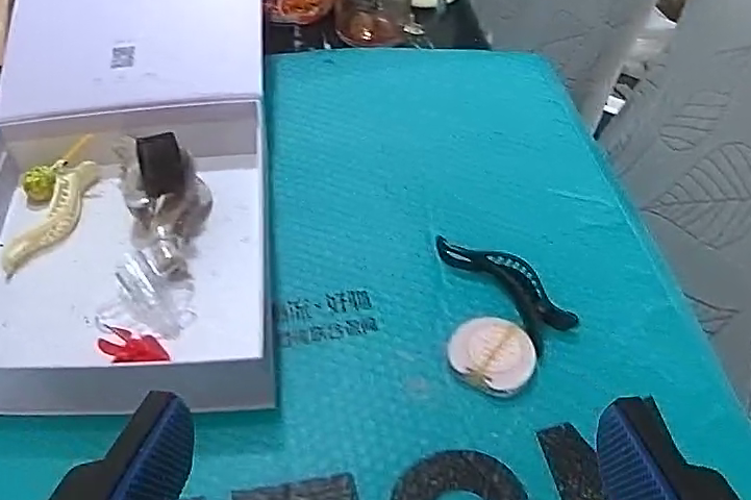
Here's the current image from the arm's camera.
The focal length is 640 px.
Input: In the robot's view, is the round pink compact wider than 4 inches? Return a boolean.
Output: False
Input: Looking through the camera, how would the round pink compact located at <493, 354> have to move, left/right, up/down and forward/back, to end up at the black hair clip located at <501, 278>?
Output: 0.5 inches right, 1.7 inches up and 1.6 inches forward
